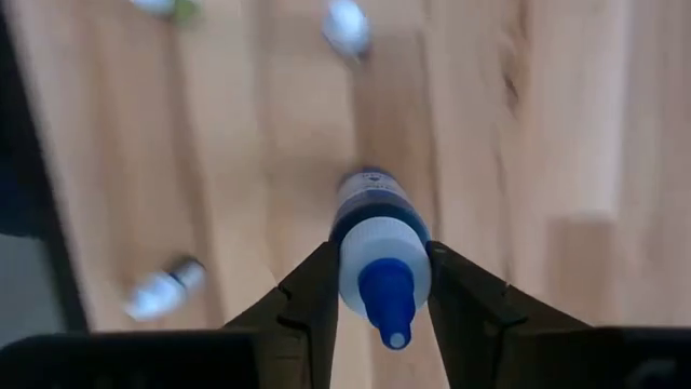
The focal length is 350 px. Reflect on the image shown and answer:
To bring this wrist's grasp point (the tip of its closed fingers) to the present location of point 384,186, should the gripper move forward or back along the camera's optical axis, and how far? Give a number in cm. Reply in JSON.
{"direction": "forward", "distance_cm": 3.2}

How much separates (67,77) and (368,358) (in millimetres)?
243

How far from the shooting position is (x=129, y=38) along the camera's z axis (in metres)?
0.191

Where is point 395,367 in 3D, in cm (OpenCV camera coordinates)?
(2.7, 10.7, 21.7)

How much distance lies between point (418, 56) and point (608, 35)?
0.294 ft

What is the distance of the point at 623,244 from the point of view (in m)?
0.186

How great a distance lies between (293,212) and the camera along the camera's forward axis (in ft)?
0.665

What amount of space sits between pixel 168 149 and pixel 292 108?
78mm

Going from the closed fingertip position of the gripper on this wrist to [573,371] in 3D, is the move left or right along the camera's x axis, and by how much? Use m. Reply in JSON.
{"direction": "right", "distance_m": 0.017}

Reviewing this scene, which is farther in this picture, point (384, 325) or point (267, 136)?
point (267, 136)

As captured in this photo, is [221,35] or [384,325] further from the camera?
[221,35]

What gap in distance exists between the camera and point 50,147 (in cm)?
21.0

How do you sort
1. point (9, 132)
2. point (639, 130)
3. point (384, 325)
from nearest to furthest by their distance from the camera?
point (384, 325)
point (639, 130)
point (9, 132)

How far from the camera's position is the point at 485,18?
17.0 cm

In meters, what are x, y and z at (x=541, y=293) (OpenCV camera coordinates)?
(0.107, 0.055, 0.197)

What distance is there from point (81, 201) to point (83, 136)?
41 millimetres

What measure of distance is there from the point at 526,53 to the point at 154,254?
0.786ft

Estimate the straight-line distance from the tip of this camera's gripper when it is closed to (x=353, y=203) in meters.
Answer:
0.021

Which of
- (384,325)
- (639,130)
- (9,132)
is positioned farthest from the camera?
(9,132)

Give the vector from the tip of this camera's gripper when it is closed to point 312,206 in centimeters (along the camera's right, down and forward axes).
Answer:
(-3.3, -1.2, 9.2)

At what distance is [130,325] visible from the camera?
232 mm

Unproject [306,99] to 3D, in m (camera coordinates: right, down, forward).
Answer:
(-0.025, -0.051, 0.188)

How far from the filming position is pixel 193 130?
7.81 inches

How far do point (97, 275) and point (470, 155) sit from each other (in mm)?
243

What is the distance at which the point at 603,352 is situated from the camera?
3.9 cm

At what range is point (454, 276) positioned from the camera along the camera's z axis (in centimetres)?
8.0

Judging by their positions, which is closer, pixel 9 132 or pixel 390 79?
pixel 390 79
